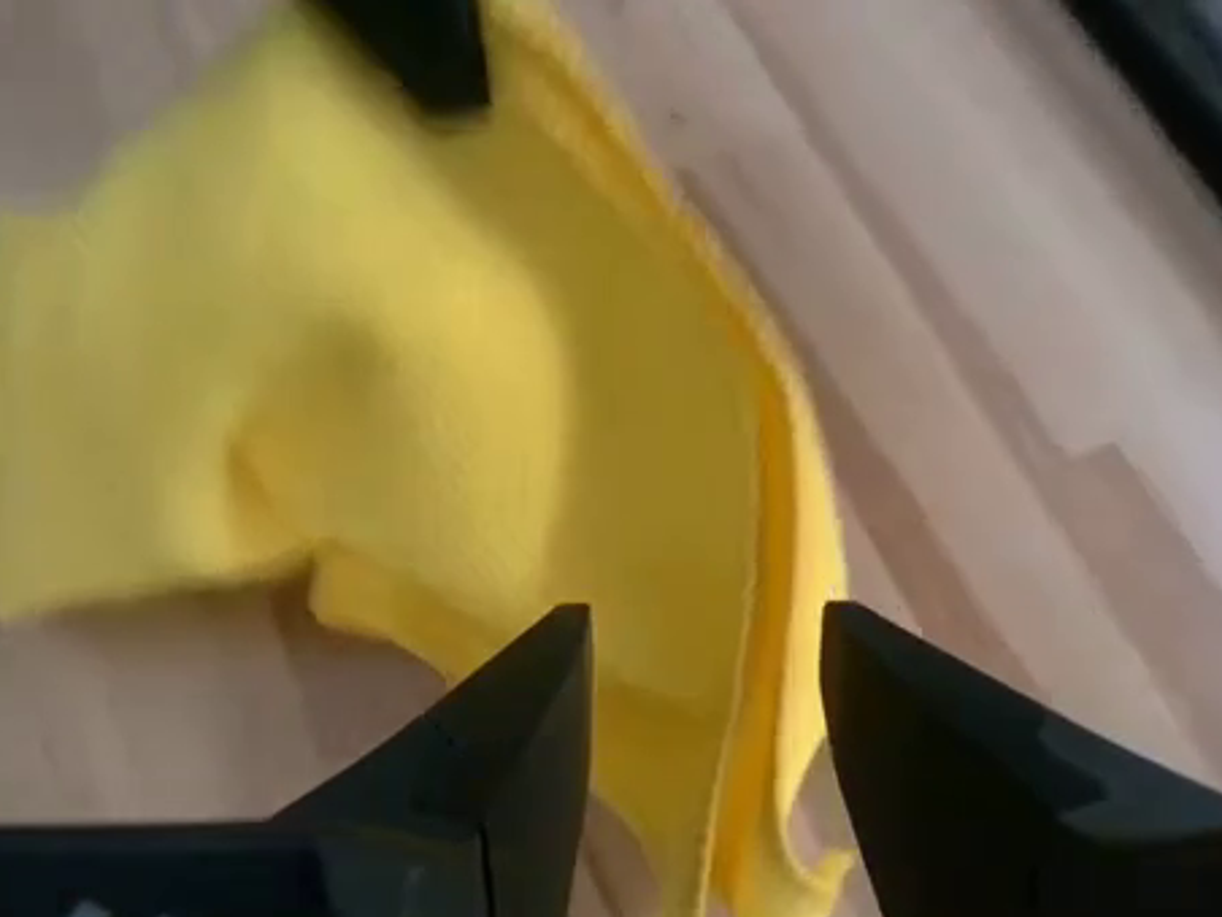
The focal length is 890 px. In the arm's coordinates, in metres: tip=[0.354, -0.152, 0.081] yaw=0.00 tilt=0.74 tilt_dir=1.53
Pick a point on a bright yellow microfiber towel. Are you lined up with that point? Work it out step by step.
Bright yellow microfiber towel: pixel (377, 307)
Going straight down, the gripper lands at: (668, 733)
Error right in the picture ≈ -0.056 m
Error up in the picture ≈ 0.063 m
Picture right, in the arm's axes = (cos(yaw), sin(yaw)) = (cos(0.00), sin(0.00)) = (1.000, 0.000)
Picture up, in the arm's axes = (-sin(yaw), cos(yaw)) = (0.000, 1.000)
Move = error right · picture right + error up · picture up = -0.056 · (1.000, 0.000) + 0.063 · (0.000, 1.000) = (-0.056, 0.063) m
Target = tip + move = (0.354, -0.152) + (-0.056, 0.063) = (0.298, -0.089) m
Length of the move = √((-0.056)² + 0.063²) = 0.084 m
Lined up (within 0.02 m)? 0.084 ≥ 0.02, so no
